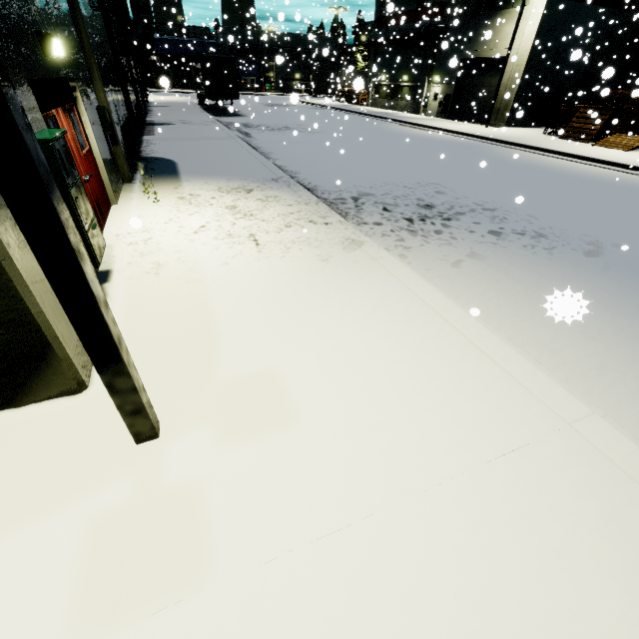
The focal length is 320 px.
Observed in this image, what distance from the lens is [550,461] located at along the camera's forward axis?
2662mm

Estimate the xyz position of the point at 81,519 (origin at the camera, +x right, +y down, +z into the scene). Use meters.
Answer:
(-1.64, 1.38, 2.20)

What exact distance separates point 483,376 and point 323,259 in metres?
3.18

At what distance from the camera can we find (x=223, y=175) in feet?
32.7

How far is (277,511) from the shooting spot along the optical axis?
229cm

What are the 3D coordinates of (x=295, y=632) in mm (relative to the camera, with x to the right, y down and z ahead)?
(-137, 1758, 1795)

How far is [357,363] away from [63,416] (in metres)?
2.81

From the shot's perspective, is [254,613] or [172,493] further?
[172,493]

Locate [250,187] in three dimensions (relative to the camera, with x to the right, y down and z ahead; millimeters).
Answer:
(-1955, -3727, 9000)

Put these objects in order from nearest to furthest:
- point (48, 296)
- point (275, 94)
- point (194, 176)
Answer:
point (48, 296) → point (194, 176) → point (275, 94)

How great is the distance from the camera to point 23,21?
4.07 metres

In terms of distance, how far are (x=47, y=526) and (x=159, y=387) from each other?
1.25m

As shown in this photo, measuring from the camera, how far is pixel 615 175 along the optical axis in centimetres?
1354

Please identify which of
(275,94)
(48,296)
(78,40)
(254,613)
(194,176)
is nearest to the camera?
(254,613)

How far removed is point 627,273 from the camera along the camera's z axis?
6176 mm

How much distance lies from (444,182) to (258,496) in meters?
12.1

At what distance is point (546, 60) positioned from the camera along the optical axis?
77.9 feet

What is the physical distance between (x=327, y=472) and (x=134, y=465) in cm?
153

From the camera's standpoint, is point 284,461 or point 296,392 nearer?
point 284,461

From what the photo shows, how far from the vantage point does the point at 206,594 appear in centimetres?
191

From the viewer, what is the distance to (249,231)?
254 inches

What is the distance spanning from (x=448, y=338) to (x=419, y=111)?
3785 centimetres

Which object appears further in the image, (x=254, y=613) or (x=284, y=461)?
(x=284, y=461)
